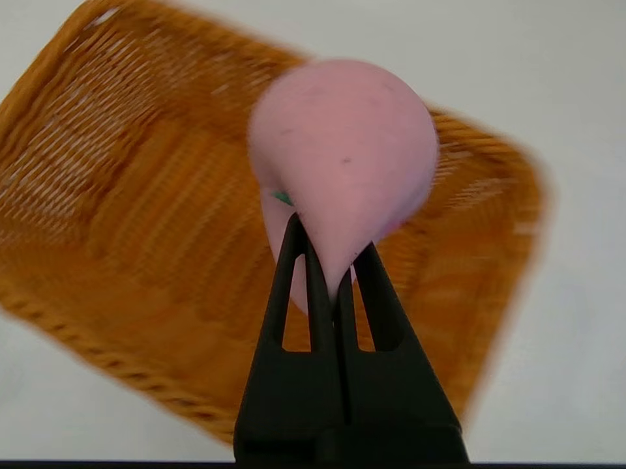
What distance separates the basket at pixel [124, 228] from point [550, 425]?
Approximately 31.0 cm
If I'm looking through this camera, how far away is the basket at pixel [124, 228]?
Approximately 30.0 cm
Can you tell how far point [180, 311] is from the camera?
Approximately 27.7 cm
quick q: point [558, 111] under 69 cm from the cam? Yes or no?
Yes
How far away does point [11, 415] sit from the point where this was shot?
Approximately 26.4 cm
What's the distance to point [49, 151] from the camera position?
Approximately 25.9 cm
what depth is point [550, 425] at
Approximately 26.6 cm
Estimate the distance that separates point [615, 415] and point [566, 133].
Approximately 19.6 cm
